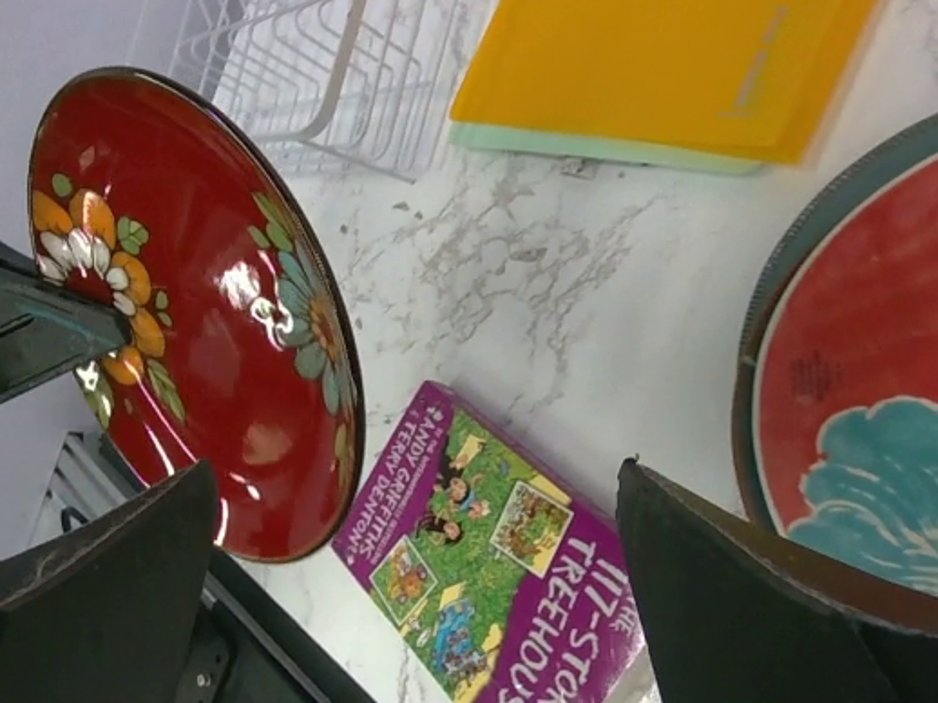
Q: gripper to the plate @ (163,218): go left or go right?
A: left
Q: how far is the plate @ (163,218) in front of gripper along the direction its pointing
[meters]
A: 0.10
